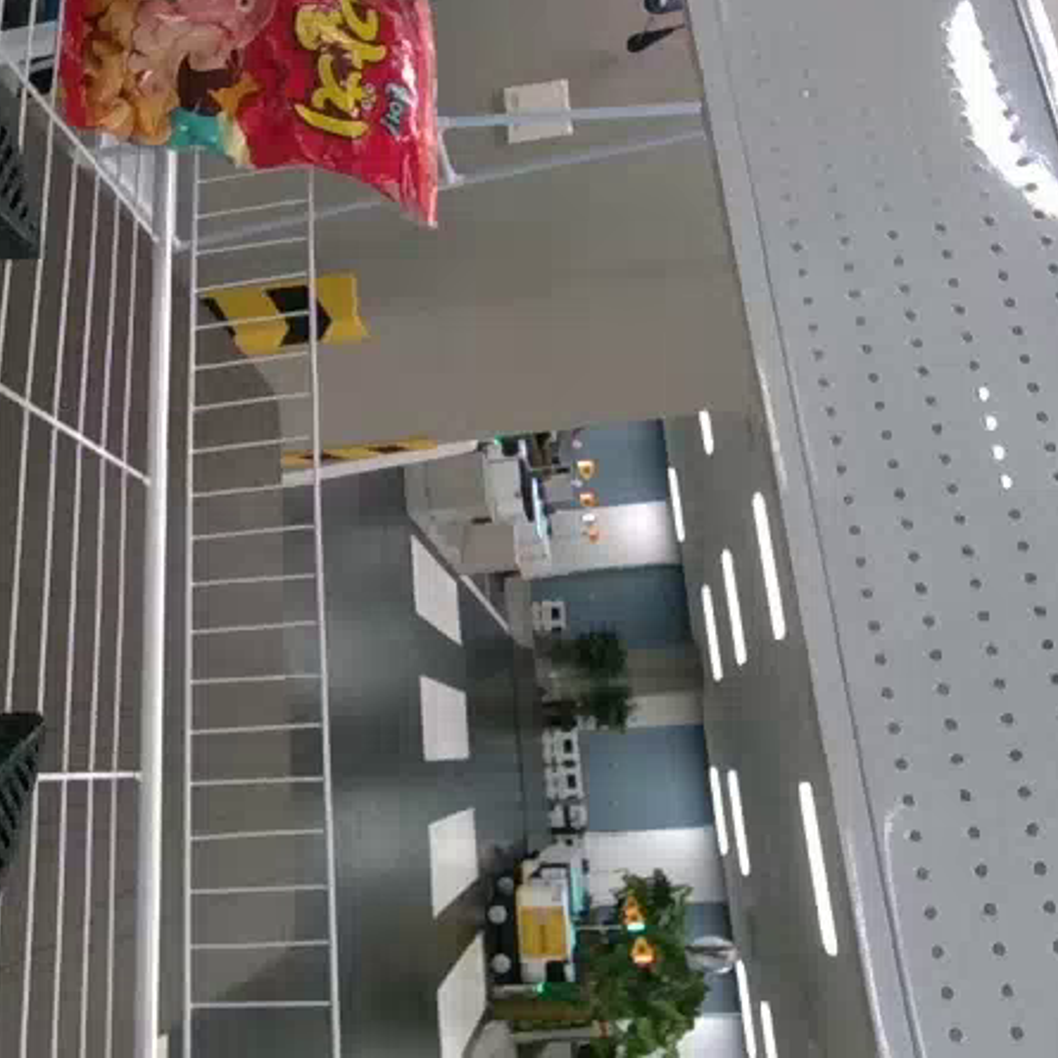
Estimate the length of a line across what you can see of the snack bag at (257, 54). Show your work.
Physical span ≈ 21.3 cm
Endpoints: (64, 5), (433, 100)
Apparent span = √((433 - 64)² + (100 - 5)²) = 381 px
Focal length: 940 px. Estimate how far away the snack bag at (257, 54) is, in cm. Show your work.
Depth = focal length · physical span / apparent span = 940 · 21.3 / 381 = 52.6 cm
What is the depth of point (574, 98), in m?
1.751
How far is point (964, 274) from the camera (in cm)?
49.5
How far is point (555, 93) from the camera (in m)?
1.753
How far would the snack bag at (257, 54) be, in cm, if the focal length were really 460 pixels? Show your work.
Depth = focal length · physical span / apparent span = 460 · 21.3 / 381 = 25.7 cm
